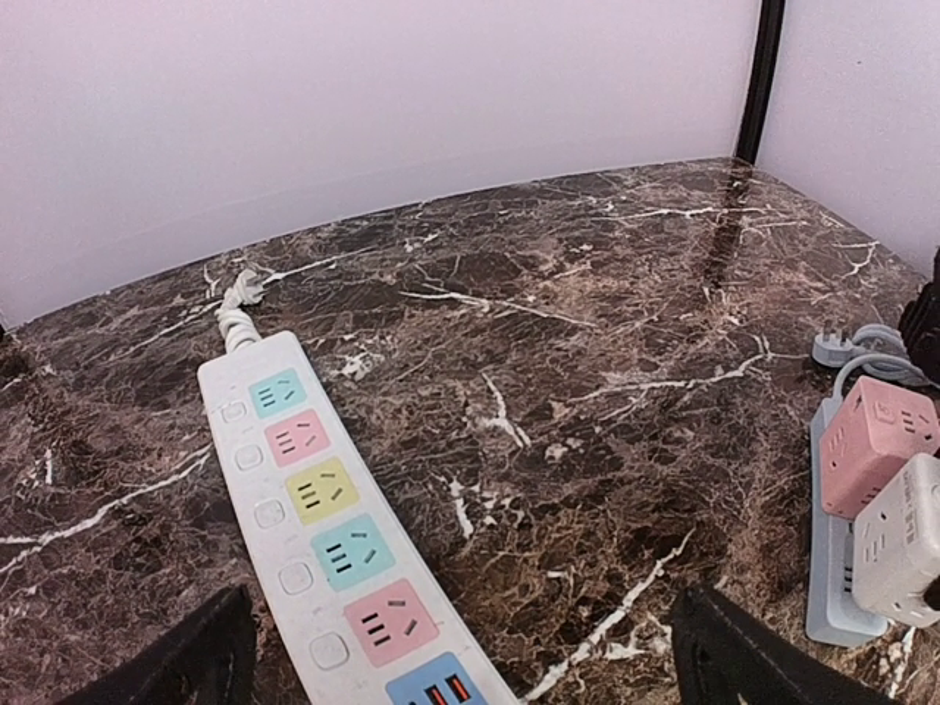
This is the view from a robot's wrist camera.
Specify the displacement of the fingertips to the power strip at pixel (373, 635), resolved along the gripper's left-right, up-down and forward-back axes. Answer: left 0.040 m / down 0.108 m / forward 0.068 m
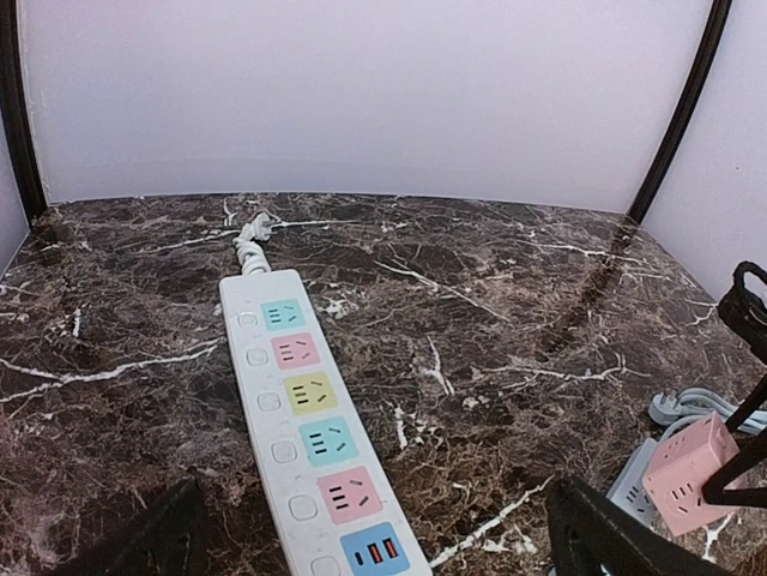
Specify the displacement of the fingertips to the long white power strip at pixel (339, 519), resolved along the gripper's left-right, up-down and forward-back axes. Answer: left 0.024 m / down 0.132 m / forward 0.086 m
